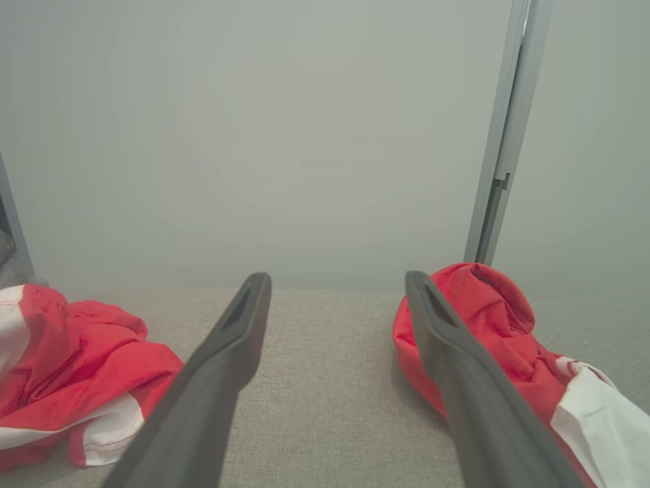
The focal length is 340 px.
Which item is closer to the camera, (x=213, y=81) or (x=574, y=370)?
(x=574, y=370)

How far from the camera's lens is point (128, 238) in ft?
2.450

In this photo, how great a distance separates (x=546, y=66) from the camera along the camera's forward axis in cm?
60.6

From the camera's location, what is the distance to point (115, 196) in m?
0.710

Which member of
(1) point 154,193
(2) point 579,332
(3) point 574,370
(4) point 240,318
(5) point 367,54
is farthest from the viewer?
(1) point 154,193

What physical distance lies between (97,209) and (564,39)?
97.0 cm

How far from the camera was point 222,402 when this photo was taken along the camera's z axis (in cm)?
7.0

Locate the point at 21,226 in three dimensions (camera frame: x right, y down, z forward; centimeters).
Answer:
(-64.8, -3.7, 74.1)

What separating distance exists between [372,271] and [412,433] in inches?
20.51

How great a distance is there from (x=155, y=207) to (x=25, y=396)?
55.3cm

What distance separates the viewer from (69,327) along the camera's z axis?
0.793 feet

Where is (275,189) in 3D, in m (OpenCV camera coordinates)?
(-0.099, -0.111, 0.702)

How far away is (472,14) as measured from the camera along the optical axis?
57.4 centimetres

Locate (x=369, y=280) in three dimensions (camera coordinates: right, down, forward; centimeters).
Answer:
(10.2, 8.4, 77.6)

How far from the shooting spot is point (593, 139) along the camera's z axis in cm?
64.8

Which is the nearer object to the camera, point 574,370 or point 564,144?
point 574,370

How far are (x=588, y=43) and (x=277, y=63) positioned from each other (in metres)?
0.580

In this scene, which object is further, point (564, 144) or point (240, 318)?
point (564, 144)

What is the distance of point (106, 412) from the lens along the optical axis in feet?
0.774

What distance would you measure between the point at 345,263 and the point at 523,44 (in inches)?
21.67

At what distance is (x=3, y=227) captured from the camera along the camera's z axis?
111.9 centimetres

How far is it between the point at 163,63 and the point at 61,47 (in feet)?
0.597

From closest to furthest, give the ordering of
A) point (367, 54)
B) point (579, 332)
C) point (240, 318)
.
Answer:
point (240, 318)
point (579, 332)
point (367, 54)
